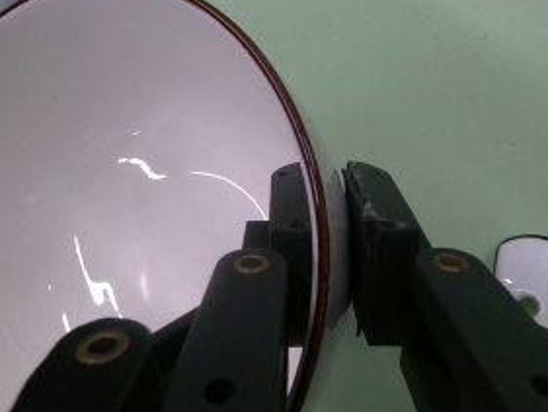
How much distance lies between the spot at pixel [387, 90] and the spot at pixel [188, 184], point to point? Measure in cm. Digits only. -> 8.2
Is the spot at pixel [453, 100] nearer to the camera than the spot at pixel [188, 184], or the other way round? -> spot at pixel [453, 100]
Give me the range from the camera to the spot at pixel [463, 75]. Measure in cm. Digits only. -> 13.2
